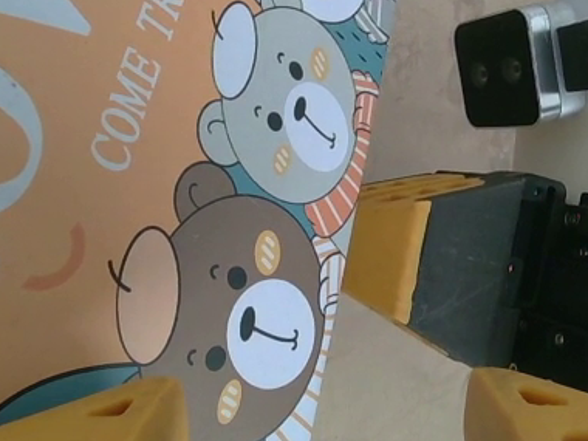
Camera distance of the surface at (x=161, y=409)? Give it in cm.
9cm
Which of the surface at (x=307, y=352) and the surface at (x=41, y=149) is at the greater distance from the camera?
The surface at (x=307, y=352)
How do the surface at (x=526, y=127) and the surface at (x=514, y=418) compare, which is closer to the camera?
The surface at (x=514, y=418)
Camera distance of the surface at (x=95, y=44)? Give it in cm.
9cm
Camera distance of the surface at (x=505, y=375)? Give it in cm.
9cm
